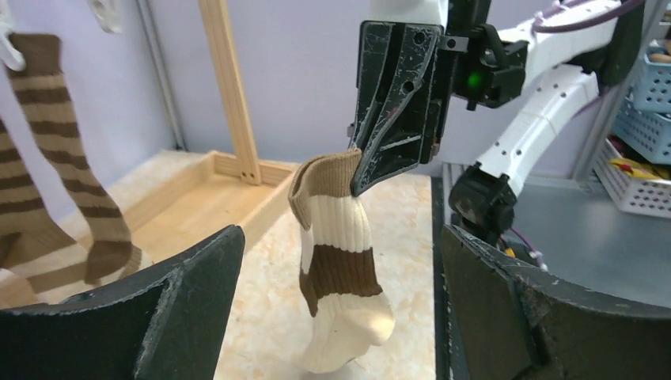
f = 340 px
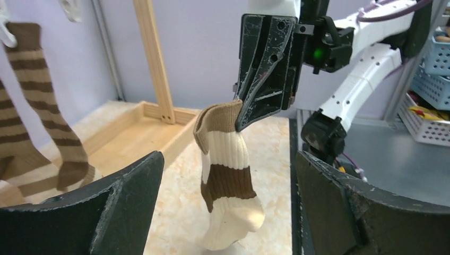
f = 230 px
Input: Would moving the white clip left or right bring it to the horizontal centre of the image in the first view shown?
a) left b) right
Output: b
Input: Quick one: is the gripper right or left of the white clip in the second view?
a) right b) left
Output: a
